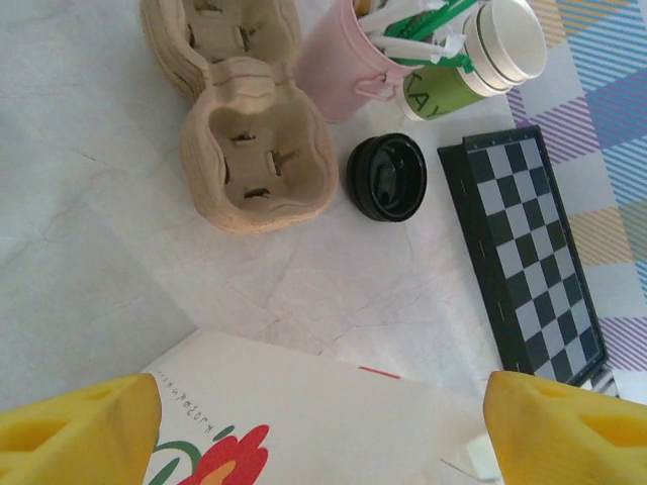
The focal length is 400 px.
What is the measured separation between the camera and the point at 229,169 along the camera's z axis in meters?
0.313

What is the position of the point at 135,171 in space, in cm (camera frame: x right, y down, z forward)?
(-14.5, -5.8, 31.6)

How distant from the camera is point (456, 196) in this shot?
0.504 meters

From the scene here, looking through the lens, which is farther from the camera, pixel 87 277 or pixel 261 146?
pixel 261 146

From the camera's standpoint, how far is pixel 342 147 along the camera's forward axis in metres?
0.428

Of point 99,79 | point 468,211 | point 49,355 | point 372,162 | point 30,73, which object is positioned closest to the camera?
point 49,355

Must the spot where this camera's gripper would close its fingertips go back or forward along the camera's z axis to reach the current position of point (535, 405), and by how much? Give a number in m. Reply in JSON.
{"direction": "back", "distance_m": 0.020}

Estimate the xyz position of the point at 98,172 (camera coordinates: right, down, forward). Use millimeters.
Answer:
(-168, -55, 302)

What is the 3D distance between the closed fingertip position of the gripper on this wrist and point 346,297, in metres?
0.310

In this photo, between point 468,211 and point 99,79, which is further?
point 468,211

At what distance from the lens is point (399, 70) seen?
0.335 meters

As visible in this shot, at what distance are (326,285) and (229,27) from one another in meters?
0.243

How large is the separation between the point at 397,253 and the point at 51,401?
0.398m

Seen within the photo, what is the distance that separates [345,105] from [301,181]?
116 mm

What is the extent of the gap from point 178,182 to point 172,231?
0.043 m

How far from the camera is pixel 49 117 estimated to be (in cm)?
29.0

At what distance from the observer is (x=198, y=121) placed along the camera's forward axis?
26.1 cm

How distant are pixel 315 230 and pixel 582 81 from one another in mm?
501

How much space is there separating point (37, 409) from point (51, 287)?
244 millimetres

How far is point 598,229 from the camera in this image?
616mm

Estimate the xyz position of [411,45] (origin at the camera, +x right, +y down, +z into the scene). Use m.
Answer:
(0.067, -0.141, 0.282)

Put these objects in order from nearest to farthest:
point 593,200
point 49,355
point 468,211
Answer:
point 49,355 → point 468,211 → point 593,200

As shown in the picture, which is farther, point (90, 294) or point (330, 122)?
point (330, 122)

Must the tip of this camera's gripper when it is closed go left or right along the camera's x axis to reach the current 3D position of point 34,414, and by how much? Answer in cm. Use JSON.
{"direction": "left", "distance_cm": 5.2}

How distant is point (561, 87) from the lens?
0.614 metres

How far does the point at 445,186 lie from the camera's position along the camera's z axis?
507mm

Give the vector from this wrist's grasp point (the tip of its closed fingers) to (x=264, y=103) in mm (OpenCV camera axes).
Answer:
(-41, -140, 202)
